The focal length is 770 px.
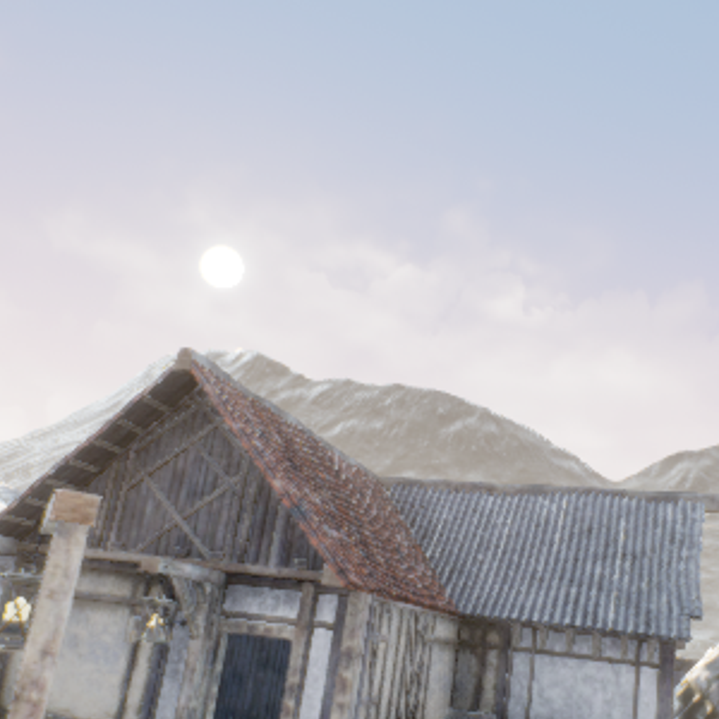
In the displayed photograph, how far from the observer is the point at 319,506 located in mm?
11045

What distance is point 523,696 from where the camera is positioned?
1372 cm

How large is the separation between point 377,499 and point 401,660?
15.6ft

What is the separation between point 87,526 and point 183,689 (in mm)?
6499

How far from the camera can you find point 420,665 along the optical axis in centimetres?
1231

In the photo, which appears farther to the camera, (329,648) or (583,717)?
(583,717)

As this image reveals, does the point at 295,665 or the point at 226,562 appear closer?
the point at 295,665

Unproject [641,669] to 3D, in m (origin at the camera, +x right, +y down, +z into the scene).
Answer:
(5.24, 5.84, 13.10)

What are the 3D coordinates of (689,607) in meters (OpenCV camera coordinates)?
(5.97, 4.55, 12.77)

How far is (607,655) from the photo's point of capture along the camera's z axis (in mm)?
13429

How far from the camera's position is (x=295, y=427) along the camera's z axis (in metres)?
14.3

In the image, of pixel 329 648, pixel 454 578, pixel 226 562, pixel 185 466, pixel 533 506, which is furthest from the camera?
pixel 533 506

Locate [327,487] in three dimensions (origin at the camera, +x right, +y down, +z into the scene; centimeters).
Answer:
(-48, 220, 1256)

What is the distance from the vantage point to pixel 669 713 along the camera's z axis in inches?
497

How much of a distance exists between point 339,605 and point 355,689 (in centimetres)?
113

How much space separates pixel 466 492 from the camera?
679 inches

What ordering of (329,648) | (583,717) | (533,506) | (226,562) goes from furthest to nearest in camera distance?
1. (533,506)
2. (583,717)
3. (226,562)
4. (329,648)

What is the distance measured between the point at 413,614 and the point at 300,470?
2.98 m

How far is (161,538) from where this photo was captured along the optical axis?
37.6 feet

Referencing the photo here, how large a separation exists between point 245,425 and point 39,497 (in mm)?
3420

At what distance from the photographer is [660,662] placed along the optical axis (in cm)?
1299

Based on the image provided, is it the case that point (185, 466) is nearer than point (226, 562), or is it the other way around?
point (226, 562)

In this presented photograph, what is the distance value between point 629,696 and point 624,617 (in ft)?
5.21
